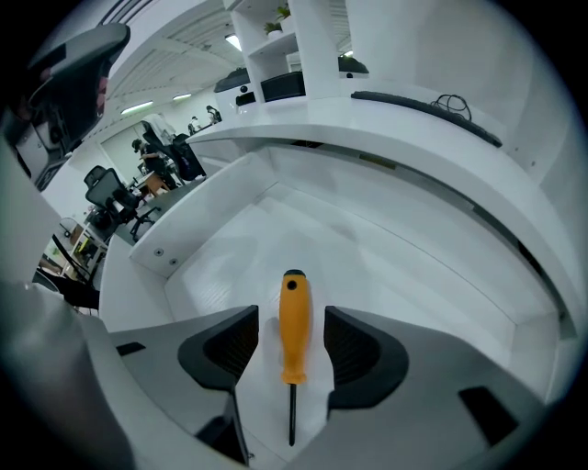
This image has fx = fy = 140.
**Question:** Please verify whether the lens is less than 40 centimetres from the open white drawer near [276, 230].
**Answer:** Yep

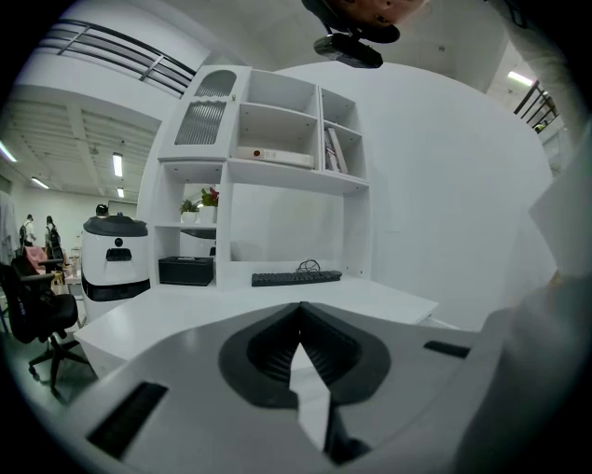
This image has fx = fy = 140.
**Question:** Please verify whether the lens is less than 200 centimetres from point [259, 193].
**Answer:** Yep

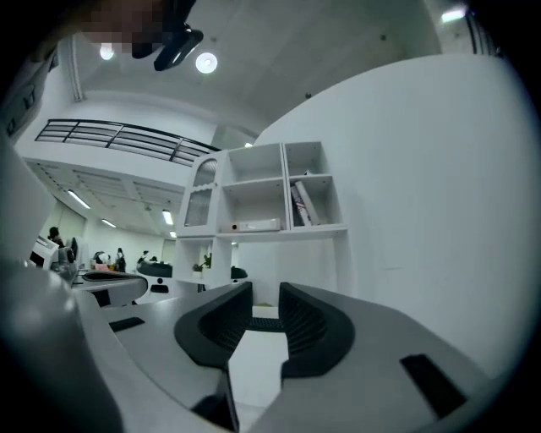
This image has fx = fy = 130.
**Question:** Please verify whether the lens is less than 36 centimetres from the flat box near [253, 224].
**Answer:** Nope

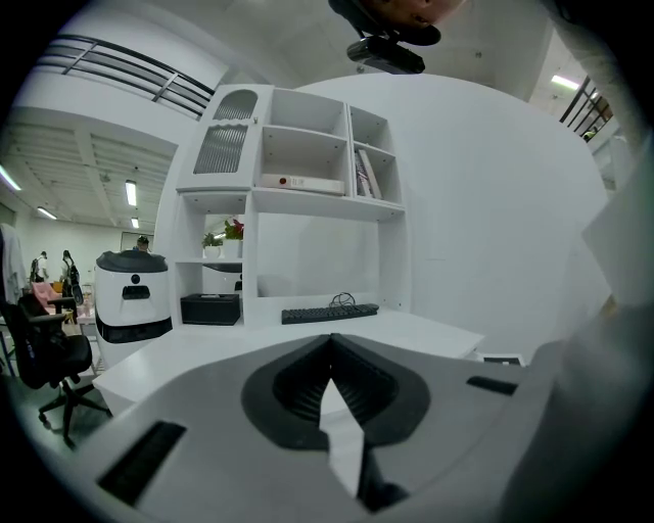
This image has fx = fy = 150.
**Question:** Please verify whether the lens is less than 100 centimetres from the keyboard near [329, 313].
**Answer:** Yep

